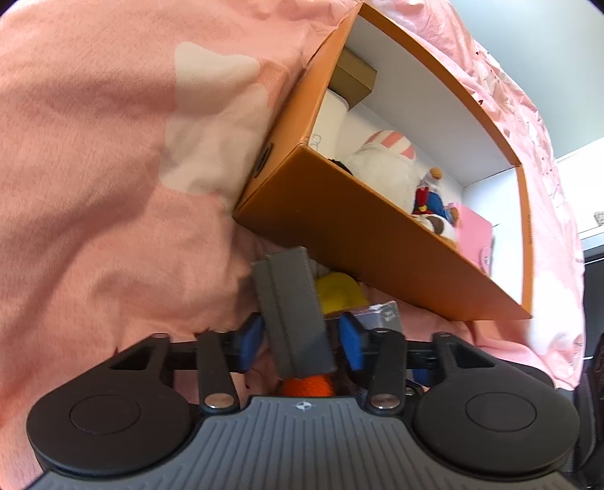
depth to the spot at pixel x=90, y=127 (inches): 3.2
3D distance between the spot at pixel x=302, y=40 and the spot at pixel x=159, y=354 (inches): 12.1
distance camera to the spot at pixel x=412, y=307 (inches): 10.9
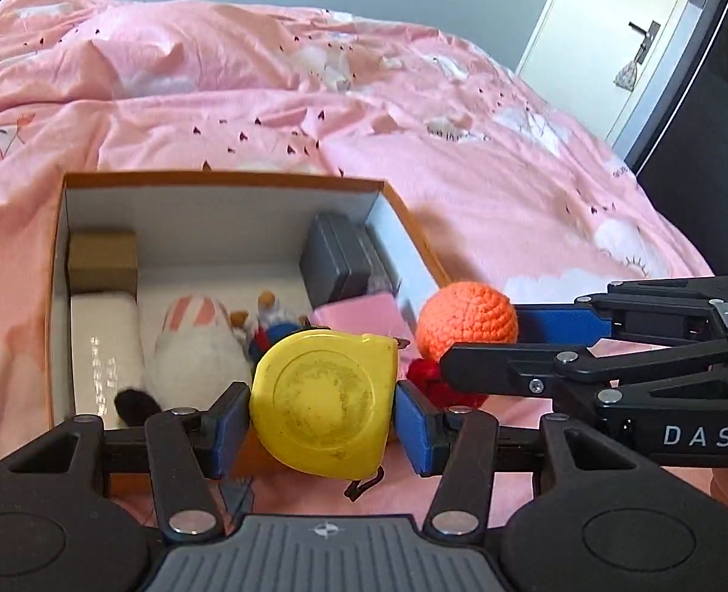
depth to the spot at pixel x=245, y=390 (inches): 5.4
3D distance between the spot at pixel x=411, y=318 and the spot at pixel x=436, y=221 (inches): 4.6
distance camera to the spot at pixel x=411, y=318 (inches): 16.0
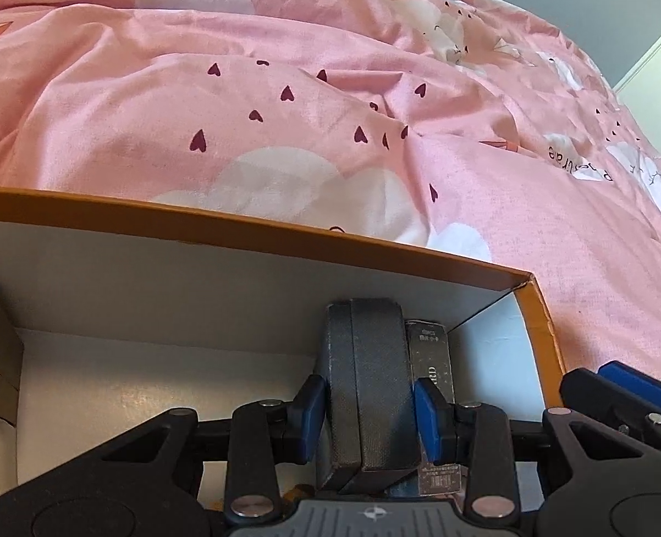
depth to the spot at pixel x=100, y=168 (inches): 8.0
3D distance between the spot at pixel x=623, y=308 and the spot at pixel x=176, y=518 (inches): 10.1
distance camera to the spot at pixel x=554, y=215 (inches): 9.4
